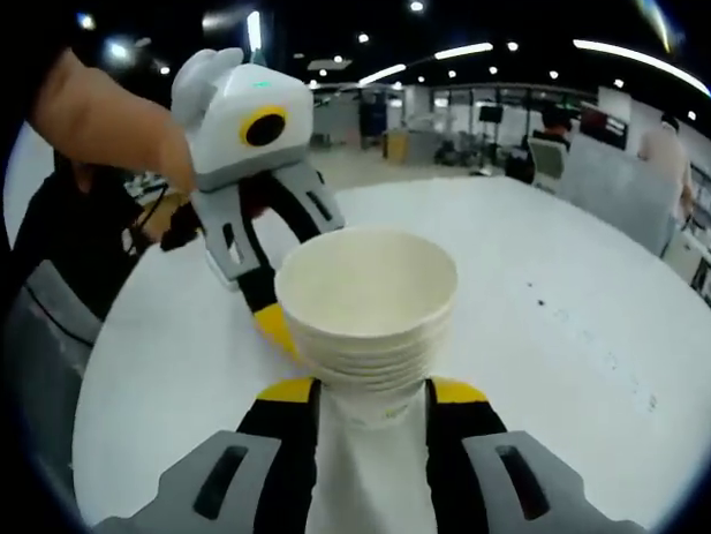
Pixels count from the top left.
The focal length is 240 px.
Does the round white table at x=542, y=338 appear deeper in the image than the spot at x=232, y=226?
Yes.
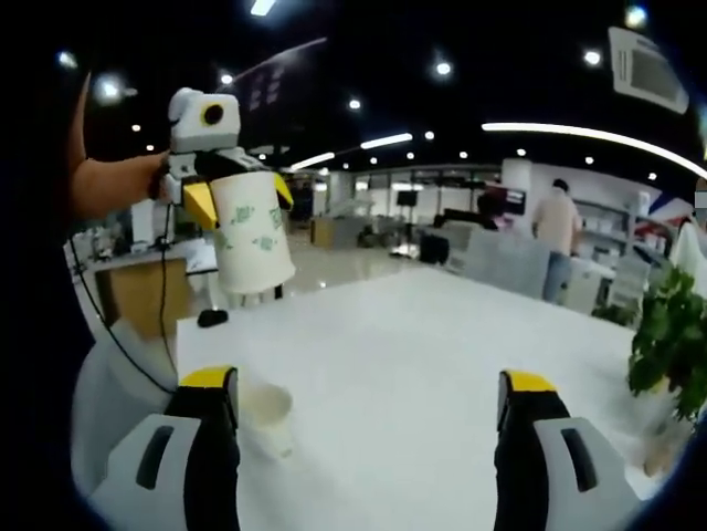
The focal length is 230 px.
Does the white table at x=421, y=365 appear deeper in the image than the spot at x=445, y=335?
No.
